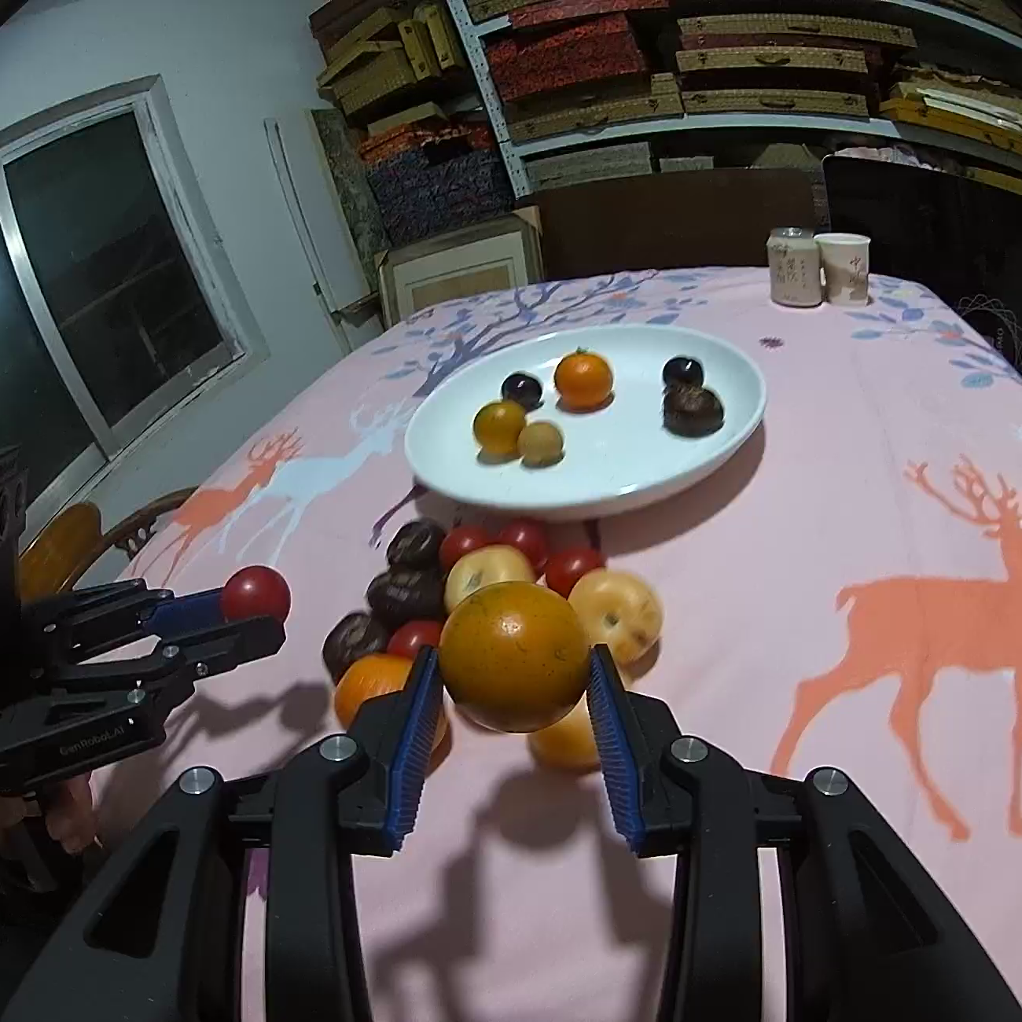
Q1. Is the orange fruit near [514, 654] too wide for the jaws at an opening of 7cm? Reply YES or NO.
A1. NO

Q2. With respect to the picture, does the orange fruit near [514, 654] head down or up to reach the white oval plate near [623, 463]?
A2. up

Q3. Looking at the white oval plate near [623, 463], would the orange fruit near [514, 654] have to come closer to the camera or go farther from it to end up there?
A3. farther

